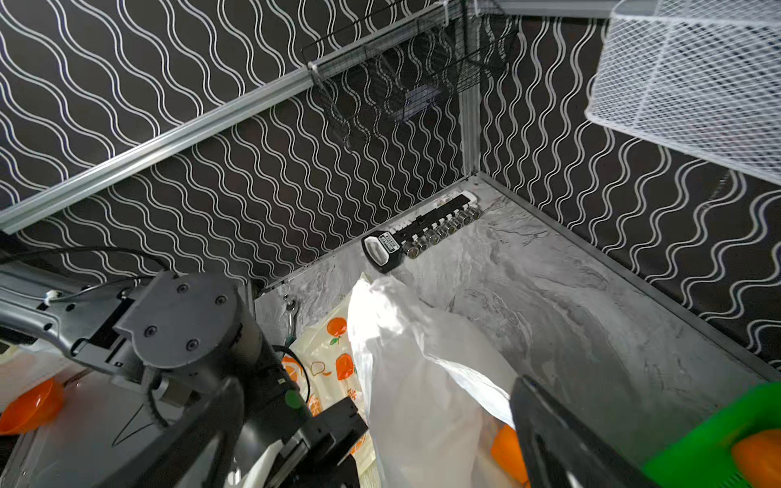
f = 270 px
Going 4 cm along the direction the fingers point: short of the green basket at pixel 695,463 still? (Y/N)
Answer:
Y
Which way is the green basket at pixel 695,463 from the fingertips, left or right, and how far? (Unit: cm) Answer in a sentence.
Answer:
The left/right gap between the gripper fingers and the green basket at pixel 695,463 measures 33.2 cm to the right.
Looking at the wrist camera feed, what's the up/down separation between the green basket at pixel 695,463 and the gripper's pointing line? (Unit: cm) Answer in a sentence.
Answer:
In tool coordinates, the vertical delta from the gripper's pointing axis to the green basket at pixel 695,463 is 23.7 cm down.
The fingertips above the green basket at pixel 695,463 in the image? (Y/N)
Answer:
Y.
